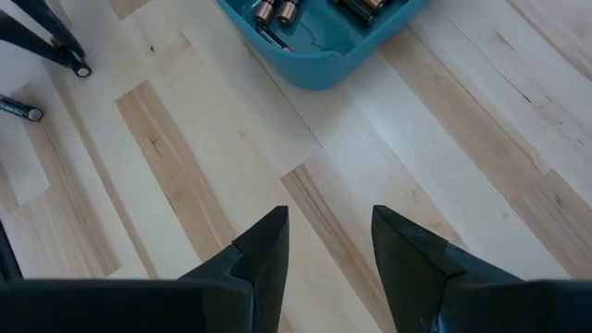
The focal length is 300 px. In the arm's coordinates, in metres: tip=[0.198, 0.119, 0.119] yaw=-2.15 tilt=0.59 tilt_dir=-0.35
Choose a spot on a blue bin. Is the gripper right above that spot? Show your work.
Blue bin: at (317, 58)
Going straight down, the gripper lands at: (338, 228)
Offset right in the picture ≈ -0.009 m
Offset up in the picture ≈ 0.104 m
Picture right, in the arm's axes = (cos(yaw), sin(yaw)) = (cos(-2.15), sin(-2.15)) = (-0.547, -0.837)
Picture up, in the arm's axes = (-sin(yaw), cos(yaw)) = (0.837, -0.547)
Move = offset right × picture right + offset up × picture up = -0.009 × (-0.547, -0.837) + 0.104 × (0.837, -0.547) = (0.092, -0.049) m
Goal = tip + move = (0.198, 0.119) + (0.092, -0.049) = (0.290, 0.070) m
Length of the move = √(0.092² + (-0.049)²) = 0.104 m
Lined up (within 0.02 m)? 0.104 ≥ 0.02, so no
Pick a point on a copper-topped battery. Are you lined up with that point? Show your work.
Copper-topped battery: at (284, 21)
Going straight down, the gripper lands at: (338, 228)
Offset right in the picture ≈ -0.041 m
Offset up in the picture ≈ 0.178 m
Picture right, in the arm's axes = (cos(yaw), sin(yaw)) = (cos(-2.15), sin(-2.15)) = (-0.547, -0.837)
Picture up, in the arm's axes = (-sin(yaw), cos(yaw)) = (0.837, -0.547)
Move = offset right × picture right + offset up × picture up = -0.041 × (-0.547, -0.837) + 0.178 × (0.837, -0.547) = (0.171, -0.063) m
Goal = tip + move = (0.198, 0.119) + (0.171, -0.063) = (0.369, 0.056) m
Length of the move = √(0.171² + (-0.063)²) = 0.182 m
Lined up (within 0.02 m)? 0.182 ≥ 0.02, so no
